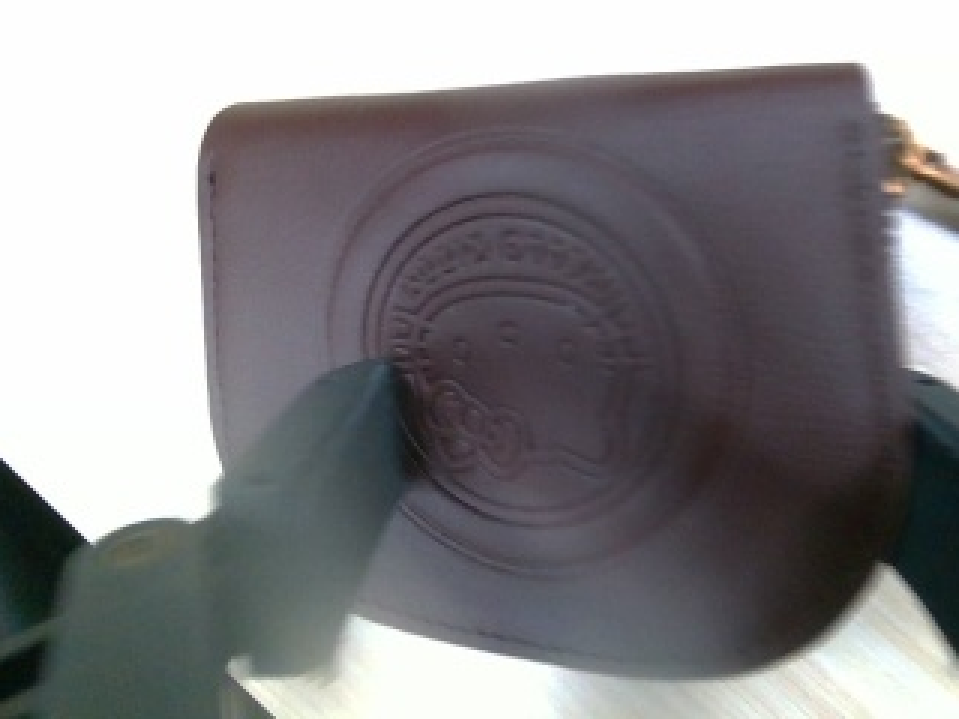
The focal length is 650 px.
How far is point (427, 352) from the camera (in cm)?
9.5
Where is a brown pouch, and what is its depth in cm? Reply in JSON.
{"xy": [594, 244], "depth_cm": 8.6}
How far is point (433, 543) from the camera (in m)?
0.103
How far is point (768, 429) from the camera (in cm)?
8.6
